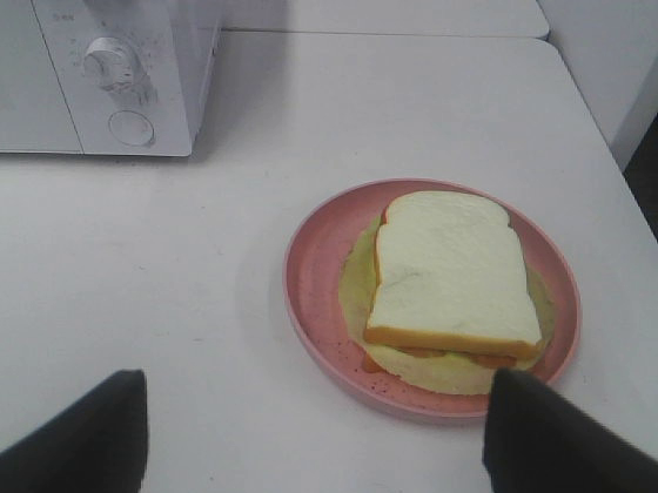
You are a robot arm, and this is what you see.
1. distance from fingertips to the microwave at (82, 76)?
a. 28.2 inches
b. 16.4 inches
b. 16.4 inches
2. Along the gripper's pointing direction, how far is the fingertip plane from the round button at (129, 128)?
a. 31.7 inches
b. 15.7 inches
b. 15.7 inches
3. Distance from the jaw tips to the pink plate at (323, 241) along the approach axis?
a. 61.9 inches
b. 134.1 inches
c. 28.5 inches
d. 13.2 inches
d. 13.2 inches
